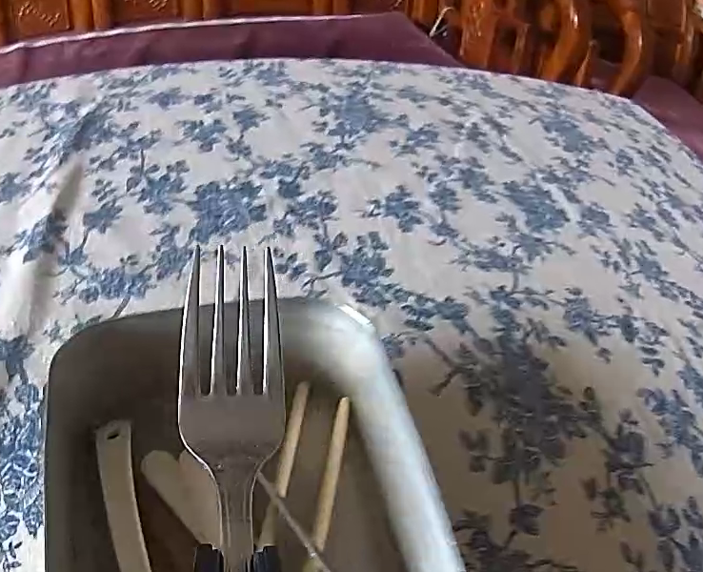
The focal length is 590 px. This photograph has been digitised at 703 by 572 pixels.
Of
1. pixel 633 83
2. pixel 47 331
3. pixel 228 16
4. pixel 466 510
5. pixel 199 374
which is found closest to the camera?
pixel 199 374

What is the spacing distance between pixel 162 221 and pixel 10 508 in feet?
0.663

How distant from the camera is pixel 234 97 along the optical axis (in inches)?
19.82

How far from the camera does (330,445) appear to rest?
0.235m

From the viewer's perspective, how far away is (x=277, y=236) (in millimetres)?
349

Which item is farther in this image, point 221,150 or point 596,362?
point 221,150

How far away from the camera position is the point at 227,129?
1.484 feet

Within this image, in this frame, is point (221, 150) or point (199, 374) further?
point (221, 150)

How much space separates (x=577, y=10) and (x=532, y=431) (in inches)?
27.02

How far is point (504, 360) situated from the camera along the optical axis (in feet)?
0.983

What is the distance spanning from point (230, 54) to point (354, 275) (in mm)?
715

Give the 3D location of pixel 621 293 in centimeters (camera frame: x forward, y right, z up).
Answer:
(37.0, 18.4, 0.4)

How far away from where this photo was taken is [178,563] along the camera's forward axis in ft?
0.592

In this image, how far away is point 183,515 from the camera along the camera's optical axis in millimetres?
194

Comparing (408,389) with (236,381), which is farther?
(408,389)

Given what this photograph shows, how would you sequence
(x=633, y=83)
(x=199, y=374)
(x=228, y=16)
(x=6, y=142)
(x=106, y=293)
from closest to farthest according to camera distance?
1. (x=199, y=374)
2. (x=106, y=293)
3. (x=6, y=142)
4. (x=633, y=83)
5. (x=228, y=16)

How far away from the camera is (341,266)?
0.336m

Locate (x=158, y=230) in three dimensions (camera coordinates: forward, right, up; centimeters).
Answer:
(34.1, -11.4, 3.6)

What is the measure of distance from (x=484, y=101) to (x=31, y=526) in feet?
1.824

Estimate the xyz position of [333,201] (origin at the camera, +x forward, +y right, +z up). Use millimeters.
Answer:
(387, -10, 56)

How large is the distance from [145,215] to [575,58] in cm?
67.9

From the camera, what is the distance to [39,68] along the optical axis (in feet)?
2.778

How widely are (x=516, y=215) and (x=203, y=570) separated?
0.365m
